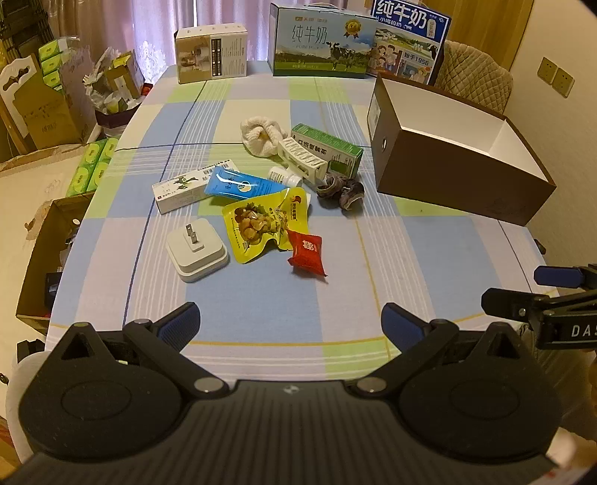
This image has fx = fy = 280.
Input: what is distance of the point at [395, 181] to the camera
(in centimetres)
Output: 39.6 centimetres, roughly.
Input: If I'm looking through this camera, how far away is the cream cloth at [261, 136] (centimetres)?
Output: Approximately 42.8 centimetres.
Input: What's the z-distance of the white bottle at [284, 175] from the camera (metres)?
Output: Somewhere near 0.386 metres.
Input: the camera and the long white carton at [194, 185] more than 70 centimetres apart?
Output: no
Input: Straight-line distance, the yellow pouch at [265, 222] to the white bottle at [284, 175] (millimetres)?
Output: Around 88 millimetres.
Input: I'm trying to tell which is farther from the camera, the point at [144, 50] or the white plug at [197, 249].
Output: The point at [144, 50] is the farther one.
